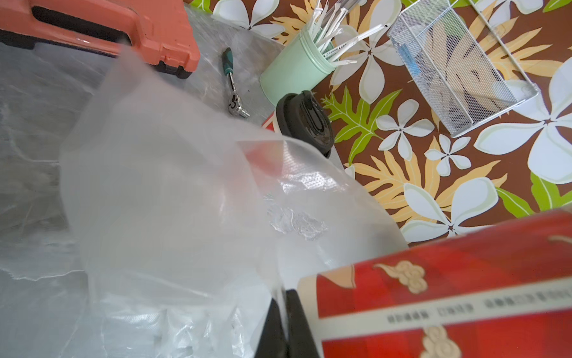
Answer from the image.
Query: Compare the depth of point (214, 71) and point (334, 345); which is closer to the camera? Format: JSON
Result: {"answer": "point (334, 345)"}
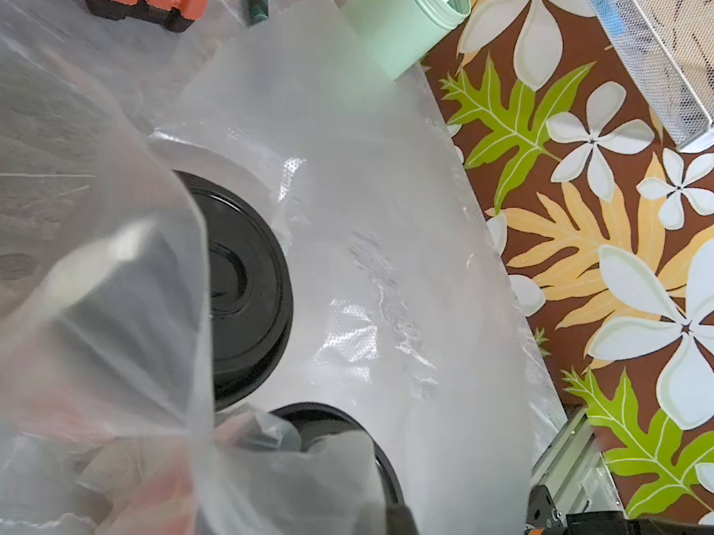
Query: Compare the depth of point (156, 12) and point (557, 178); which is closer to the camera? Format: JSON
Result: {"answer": "point (156, 12)"}
